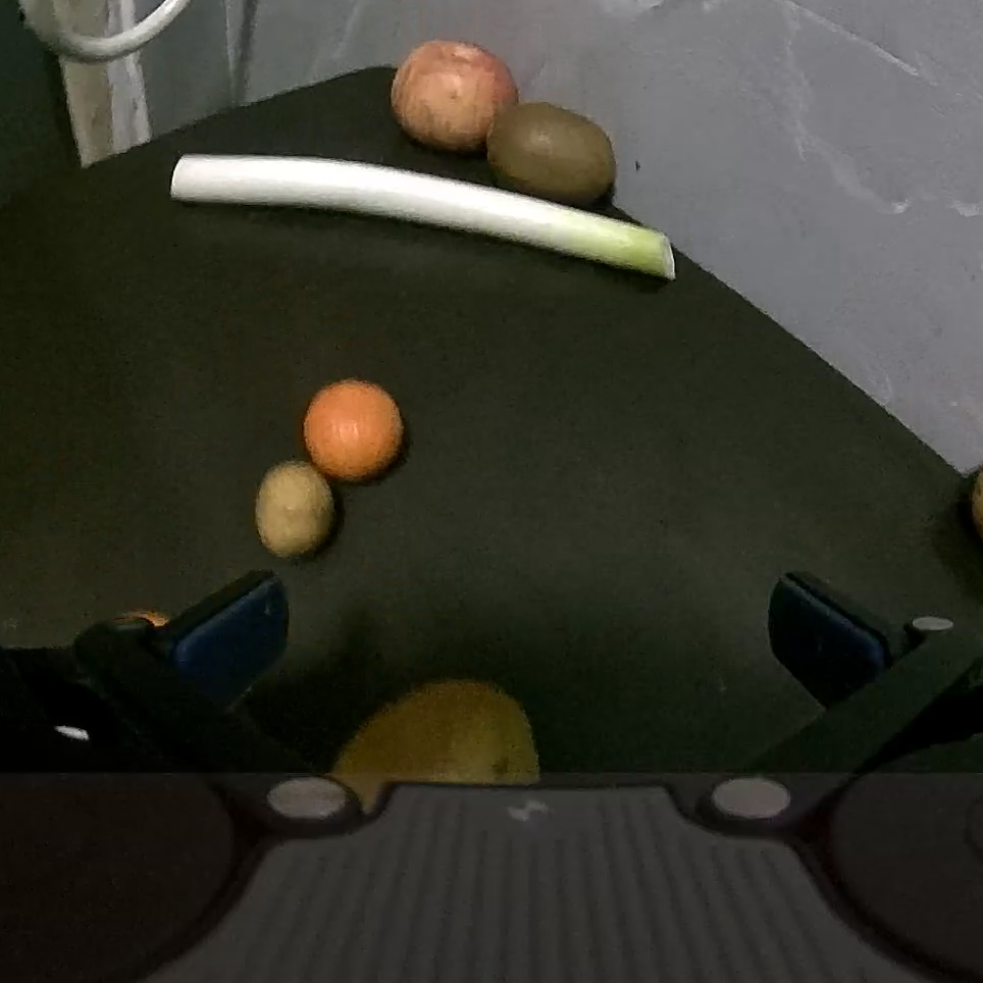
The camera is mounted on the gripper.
Which way should I push the long white leek to get it closer to the brown kiwi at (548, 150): right or left, from the camera's view? -> Right
To approach the brown kiwi from the side away from the long white leek, do I come in from the left or right, in the camera view? -> Right
